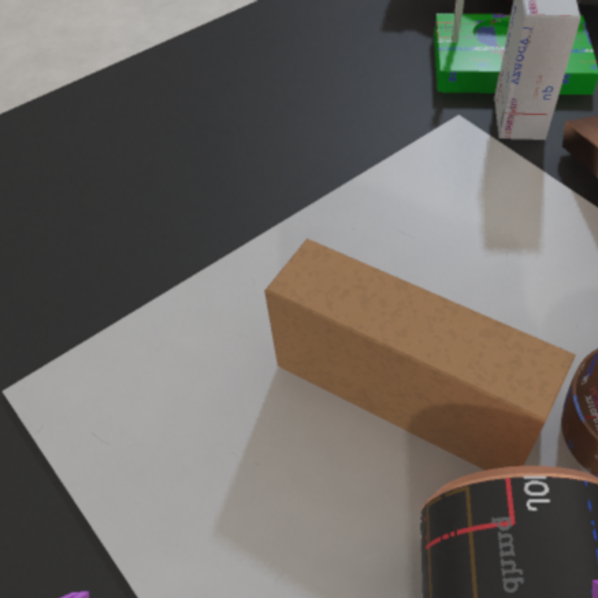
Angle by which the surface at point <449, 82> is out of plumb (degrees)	0°
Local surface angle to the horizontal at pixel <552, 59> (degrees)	90°
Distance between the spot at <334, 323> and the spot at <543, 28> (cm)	19.4 cm
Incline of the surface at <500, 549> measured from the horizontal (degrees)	24°
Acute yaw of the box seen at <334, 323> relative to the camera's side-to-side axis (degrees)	32°
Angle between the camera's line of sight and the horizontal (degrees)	52°
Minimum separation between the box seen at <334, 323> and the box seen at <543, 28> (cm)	16.0 cm
